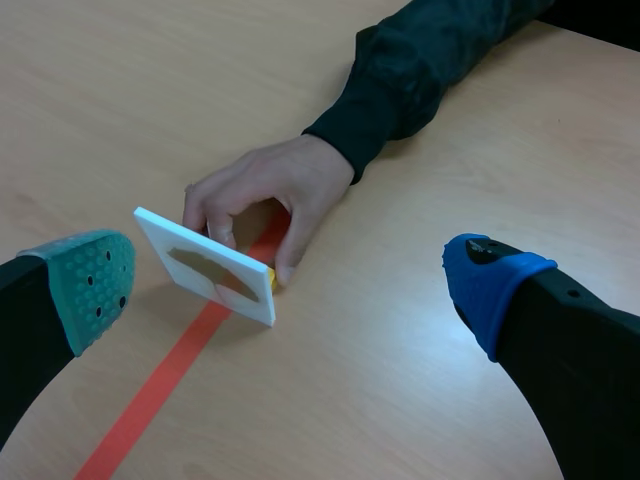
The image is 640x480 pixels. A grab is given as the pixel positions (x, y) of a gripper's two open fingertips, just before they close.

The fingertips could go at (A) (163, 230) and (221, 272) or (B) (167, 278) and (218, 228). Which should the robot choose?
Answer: B

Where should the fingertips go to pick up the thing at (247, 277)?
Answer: [[195, 301], [228, 223]]

